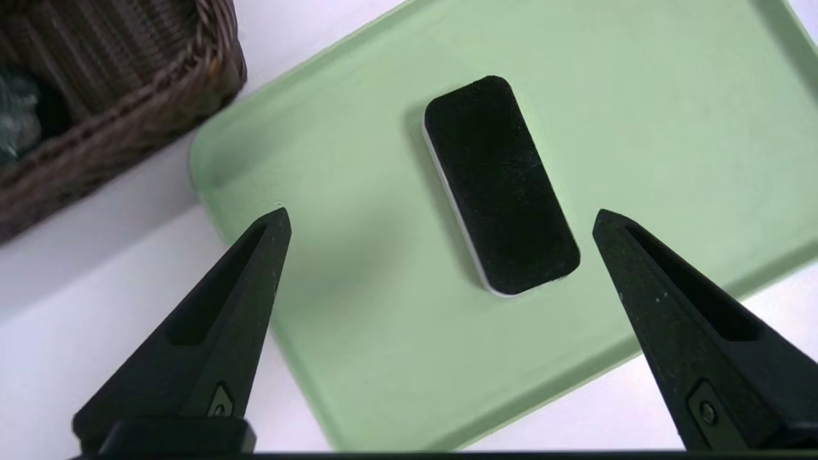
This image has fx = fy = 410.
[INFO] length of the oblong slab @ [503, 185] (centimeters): 12
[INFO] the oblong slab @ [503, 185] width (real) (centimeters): 6
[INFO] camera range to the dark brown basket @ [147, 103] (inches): 7
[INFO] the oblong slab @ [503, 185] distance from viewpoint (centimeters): 24
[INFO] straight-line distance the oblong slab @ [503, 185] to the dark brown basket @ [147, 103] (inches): 7
